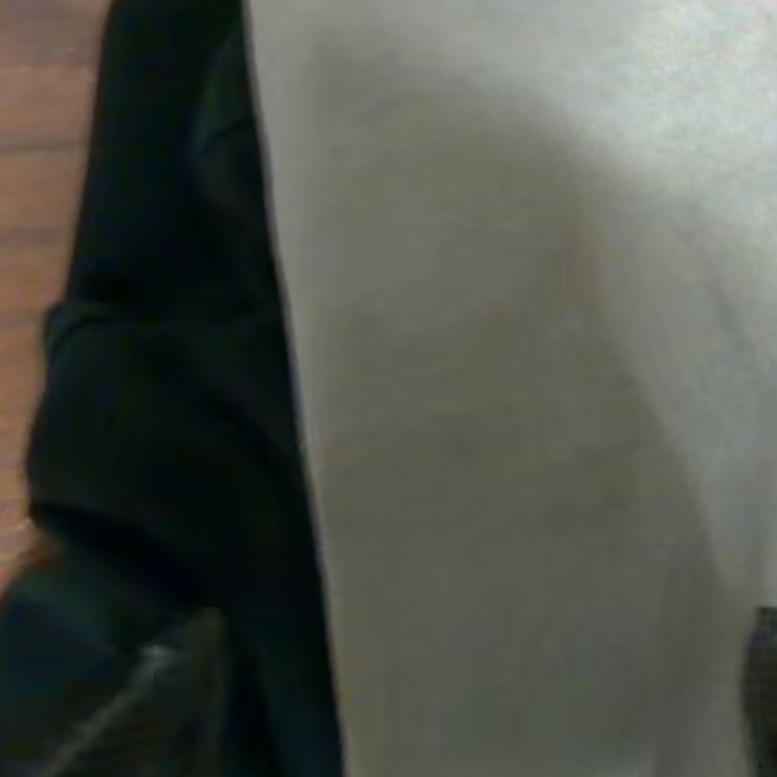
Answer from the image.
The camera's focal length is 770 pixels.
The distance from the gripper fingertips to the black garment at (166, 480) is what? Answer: roughly 7.2 centimeters
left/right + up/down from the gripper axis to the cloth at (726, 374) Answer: right by 3.8 centimeters, up by 2.2 centimeters
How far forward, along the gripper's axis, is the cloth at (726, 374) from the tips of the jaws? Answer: roughly 4.0 centimeters
